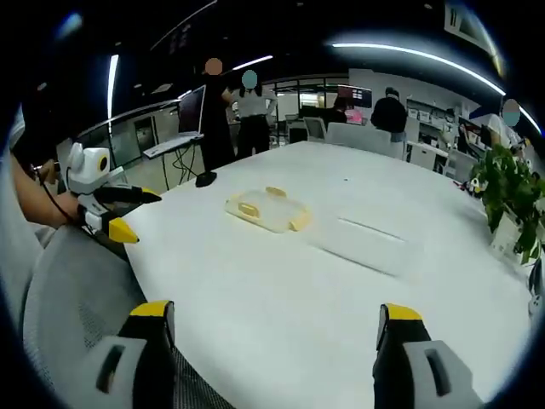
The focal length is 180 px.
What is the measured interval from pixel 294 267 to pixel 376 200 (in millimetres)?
307

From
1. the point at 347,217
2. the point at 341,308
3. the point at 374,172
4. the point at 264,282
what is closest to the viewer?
the point at 341,308

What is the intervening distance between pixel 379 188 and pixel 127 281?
0.671m

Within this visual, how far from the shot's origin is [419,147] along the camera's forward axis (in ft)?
5.623

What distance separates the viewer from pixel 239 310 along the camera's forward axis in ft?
0.668

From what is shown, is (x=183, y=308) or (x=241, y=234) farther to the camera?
(x=241, y=234)

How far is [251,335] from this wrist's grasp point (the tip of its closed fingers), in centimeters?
10.1

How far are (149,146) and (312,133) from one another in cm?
438.7

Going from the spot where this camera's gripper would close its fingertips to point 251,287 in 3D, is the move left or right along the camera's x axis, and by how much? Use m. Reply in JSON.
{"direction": "left", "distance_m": 0.042}

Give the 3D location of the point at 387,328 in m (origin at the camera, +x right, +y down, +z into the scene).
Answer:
(0.058, 0.056, 0.064)

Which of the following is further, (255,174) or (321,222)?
(255,174)

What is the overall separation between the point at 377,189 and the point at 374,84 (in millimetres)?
4017

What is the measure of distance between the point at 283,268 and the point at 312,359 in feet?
0.458

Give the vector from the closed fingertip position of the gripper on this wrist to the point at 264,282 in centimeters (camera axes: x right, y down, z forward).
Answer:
(-2.5, 3.7, 11.4)

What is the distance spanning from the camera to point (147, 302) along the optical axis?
20.3cm

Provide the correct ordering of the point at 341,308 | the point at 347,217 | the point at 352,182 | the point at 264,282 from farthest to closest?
the point at 352,182, the point at 347,217, the point at 264,282, the point at 341,308

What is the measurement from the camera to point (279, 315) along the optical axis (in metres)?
0.196

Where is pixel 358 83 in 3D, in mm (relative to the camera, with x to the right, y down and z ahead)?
(1878, -2945, 2822)

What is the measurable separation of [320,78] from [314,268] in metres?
4.597

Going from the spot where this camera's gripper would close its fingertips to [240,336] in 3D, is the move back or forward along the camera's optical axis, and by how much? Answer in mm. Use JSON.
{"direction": "forward", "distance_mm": 45}

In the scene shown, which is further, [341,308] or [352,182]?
[352,182]

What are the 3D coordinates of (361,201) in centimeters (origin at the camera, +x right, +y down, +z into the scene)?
(22.0, -3.9, 41.3)

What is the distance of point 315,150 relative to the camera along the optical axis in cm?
89.2

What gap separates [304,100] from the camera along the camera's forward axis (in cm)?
370.4

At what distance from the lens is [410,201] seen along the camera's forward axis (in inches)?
15.76

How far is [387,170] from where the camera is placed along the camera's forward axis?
0.612 meters

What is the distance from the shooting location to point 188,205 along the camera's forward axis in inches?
17.64
